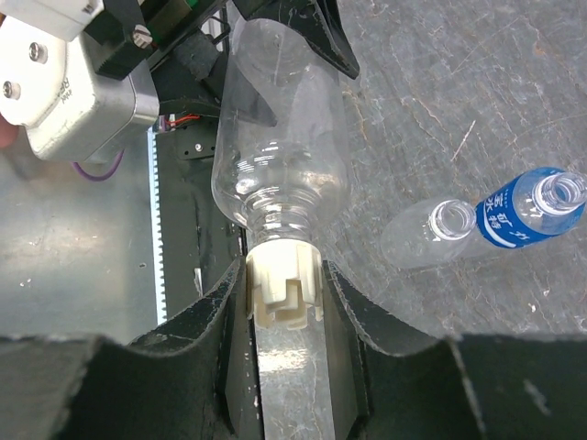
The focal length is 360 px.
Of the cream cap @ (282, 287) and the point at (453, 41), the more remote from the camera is the point at (453, 41).
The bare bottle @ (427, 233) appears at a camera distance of 29.0 cm.
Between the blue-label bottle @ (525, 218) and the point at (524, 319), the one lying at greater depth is the point at (524, 319).
